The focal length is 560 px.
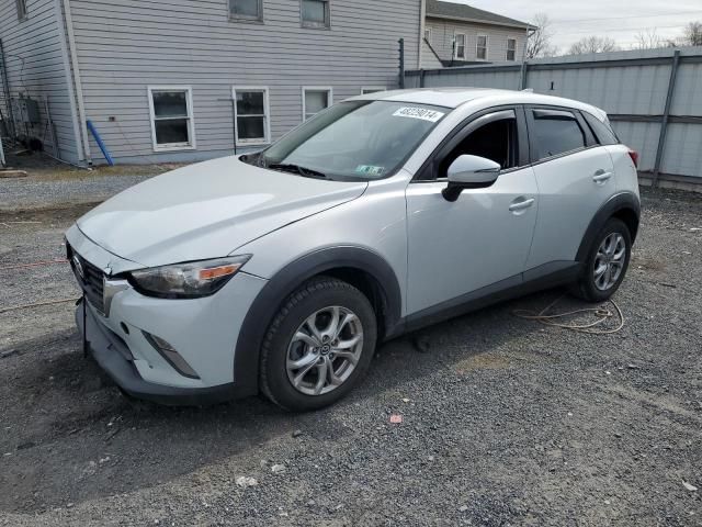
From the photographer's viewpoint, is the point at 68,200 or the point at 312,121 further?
the point at 68,200

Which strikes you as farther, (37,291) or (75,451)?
(37,291)

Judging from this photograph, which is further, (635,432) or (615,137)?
(615,137)

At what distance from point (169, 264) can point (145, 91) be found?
35.9ft

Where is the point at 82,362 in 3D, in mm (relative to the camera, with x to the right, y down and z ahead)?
(-1701, 630, 3545)

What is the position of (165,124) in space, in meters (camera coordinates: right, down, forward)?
(-4.23, -3.15, 12.70)

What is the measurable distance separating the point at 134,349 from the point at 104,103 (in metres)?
10.6

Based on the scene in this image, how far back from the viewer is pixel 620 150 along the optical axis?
4.61m

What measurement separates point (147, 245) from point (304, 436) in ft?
4.07

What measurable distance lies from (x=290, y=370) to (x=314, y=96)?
43.0 feet

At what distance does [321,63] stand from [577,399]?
13089mm

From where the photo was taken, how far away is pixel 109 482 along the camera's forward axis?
254 centimetres

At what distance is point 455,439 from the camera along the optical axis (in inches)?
114

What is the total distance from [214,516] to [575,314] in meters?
3.32

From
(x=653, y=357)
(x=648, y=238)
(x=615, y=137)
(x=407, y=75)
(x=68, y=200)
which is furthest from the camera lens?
(x=407, y=75)

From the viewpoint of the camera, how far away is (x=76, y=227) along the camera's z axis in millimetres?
3285

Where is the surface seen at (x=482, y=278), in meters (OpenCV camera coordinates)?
(0.87, 0.10, 3.71)

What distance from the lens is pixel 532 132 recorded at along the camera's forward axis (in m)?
3.97

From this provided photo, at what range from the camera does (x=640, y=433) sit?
299 cm

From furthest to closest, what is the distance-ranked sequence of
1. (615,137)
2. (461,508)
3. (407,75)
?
(407,75)
(615,137)
(461,508)

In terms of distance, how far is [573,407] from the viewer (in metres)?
3.21

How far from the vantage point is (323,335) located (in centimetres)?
299

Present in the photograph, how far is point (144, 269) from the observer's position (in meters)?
2.57
